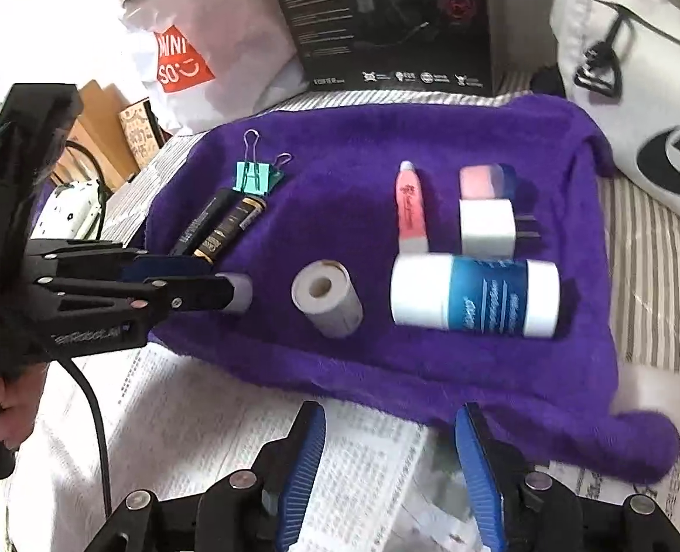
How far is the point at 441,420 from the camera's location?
0.437ft

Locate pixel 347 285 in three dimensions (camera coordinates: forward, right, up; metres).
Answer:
(0.172, 0.003, -0.004)

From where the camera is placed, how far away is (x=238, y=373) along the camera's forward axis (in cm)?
19.5

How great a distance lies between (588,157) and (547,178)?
0.035 meters

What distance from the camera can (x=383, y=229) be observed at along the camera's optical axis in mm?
226

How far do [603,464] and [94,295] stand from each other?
234mm

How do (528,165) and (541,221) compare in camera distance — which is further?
(528,165)

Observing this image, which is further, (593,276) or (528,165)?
(528,165)

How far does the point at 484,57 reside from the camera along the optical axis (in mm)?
266

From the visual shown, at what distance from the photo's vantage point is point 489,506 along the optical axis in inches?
2.53

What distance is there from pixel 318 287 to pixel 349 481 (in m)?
0.097

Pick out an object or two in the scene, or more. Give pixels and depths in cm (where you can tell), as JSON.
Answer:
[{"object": "black box", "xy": [383, 3]}, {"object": "purple towel", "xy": [383, 332], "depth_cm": 18.4}]

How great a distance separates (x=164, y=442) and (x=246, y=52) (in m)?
0.372

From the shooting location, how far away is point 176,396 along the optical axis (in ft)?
0.691

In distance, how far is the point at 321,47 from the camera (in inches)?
13.14

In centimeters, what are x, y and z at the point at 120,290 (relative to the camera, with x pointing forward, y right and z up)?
(14.6, -10.3, -0.4)

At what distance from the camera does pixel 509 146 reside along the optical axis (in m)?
0.224
